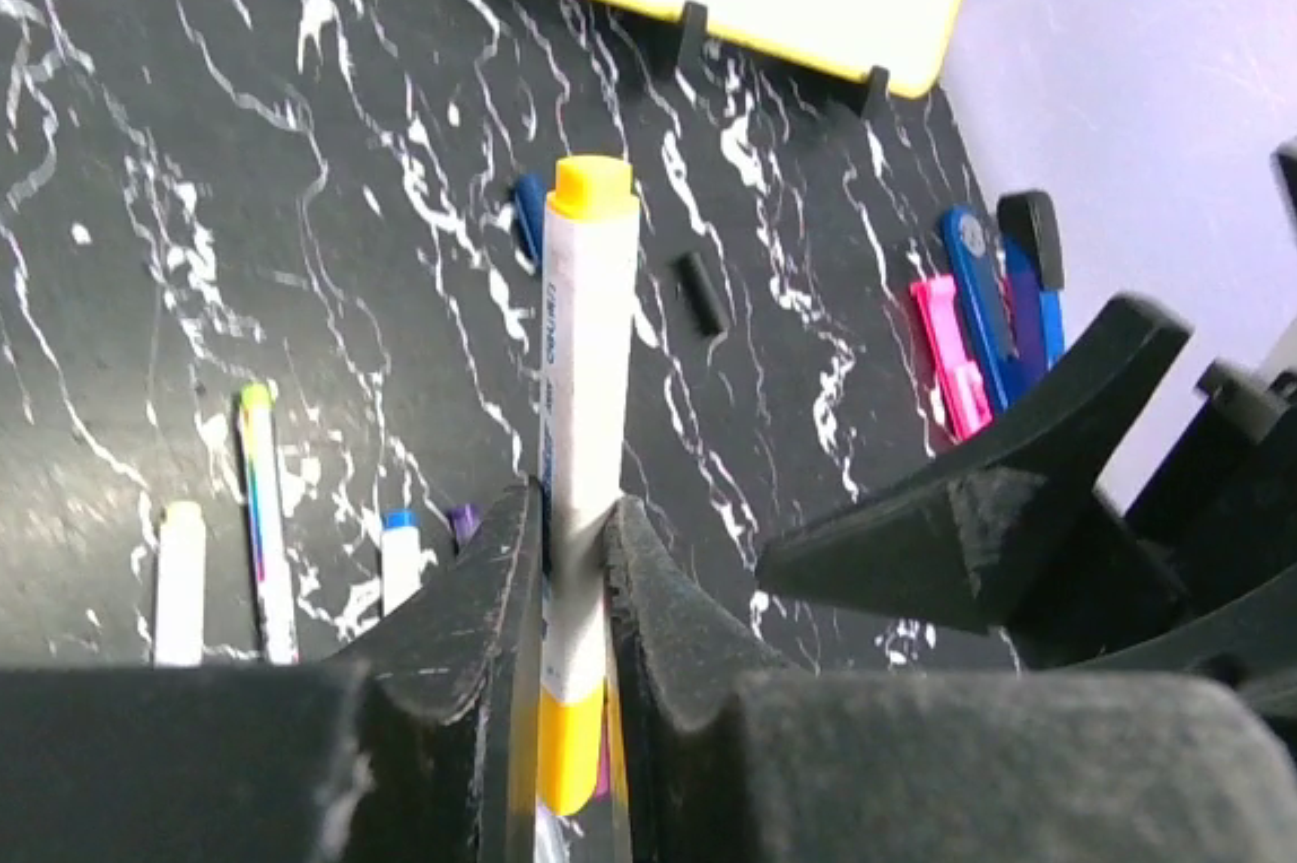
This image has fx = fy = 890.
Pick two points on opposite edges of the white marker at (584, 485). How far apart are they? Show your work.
True size ≈ 1.1 cm
Edges: (542, 485), (617, 486)
Apparent size = √((617 − 542)² + (486 − 485)²) = 75 px
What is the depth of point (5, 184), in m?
0.267
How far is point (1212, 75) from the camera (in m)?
0.542
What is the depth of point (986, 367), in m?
0.558
